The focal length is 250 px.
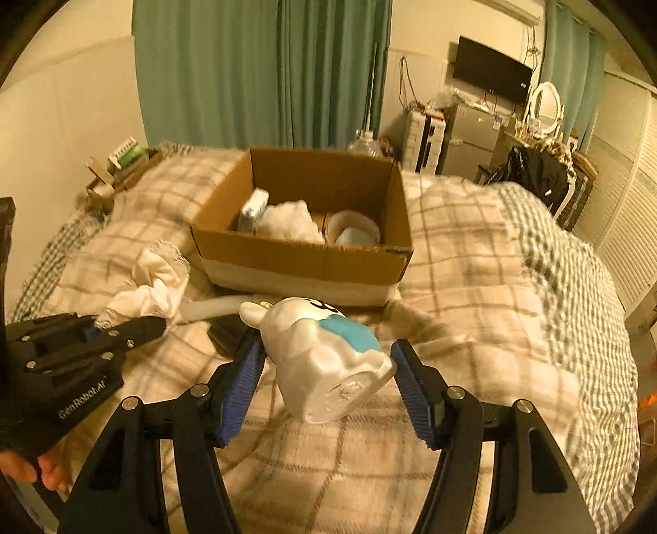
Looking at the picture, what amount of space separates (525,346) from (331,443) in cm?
20.0

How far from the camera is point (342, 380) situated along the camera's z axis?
8.6 cm

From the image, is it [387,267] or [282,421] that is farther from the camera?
[387,267]

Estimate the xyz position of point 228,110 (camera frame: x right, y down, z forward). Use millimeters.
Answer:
(-620, -1027, 1243)

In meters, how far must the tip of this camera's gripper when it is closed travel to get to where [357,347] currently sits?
0.041

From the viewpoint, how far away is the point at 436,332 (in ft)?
0.679

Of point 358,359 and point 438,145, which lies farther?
point 438,145

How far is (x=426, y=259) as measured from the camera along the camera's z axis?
32.9 centimetres

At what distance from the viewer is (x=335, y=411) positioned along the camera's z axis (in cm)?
10.2

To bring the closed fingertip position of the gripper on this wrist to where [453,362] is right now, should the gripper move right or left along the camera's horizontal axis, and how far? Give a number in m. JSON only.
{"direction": "right", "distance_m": 0.090}

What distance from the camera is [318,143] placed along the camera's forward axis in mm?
2201

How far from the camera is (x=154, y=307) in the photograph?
0.142 metres

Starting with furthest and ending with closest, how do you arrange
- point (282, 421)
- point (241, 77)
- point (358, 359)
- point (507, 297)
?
point (241, 77)
point (507, 297)
point (282, 421)
point (358, 359)

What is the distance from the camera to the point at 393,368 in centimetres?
10.3

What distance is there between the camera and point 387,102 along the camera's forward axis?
1.784 meters

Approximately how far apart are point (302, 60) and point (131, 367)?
8.064 ft

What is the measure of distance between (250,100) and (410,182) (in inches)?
64.43

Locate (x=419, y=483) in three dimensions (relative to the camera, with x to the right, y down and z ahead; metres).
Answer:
(0.055, 0.125, 0.107)

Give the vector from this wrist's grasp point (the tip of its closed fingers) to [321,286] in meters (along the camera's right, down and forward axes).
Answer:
(-0.008, -0.026, 0.128)

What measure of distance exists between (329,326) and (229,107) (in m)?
1.691

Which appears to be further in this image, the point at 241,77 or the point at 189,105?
the point at 241,77

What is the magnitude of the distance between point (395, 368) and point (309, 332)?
43mm

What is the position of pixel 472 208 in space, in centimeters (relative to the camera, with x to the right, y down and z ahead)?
(22.3, -10.4, 33.9)

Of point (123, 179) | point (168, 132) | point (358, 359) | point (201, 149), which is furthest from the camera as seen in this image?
point (168, 132)

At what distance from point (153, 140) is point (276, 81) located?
1572 mm

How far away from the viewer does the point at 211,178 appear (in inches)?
14.94

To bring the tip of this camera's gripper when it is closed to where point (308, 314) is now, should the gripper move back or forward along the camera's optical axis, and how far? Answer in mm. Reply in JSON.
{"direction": "back", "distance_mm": 24}
